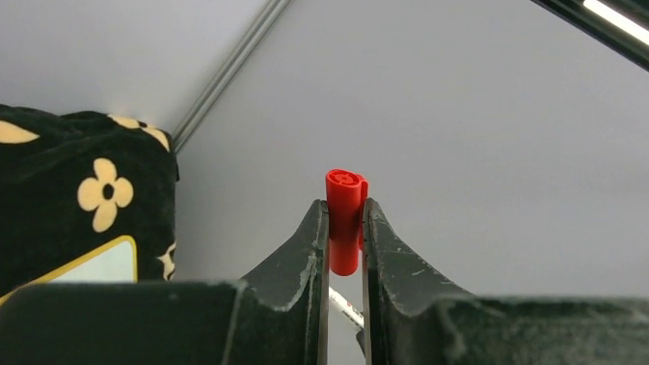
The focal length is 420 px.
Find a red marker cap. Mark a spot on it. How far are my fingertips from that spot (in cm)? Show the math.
Where the fingertips would meet: pixel (346, 209), depth ≈ 14.9 cm
Red marker cap: pixel (346, 184), depth ≈ 13.5 cm
Forward = object depth - fingertip depth = 13.5 - 14.9 = -1.4 cm
Right of the fingertips ≈ 0.0 cm
Down from the fingertips ≈ -1.0 cm
Total distance = sqrt(forward^2 + right^2 + down^2) = sqrt((-1.4)^2 + 0.0^2 + (-1.0)^2) = 1.7 cm
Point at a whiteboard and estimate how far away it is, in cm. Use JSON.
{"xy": [94, 14], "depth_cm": 63.9}
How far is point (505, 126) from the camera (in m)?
0.806
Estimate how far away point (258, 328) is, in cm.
4.5
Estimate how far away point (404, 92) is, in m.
0.860
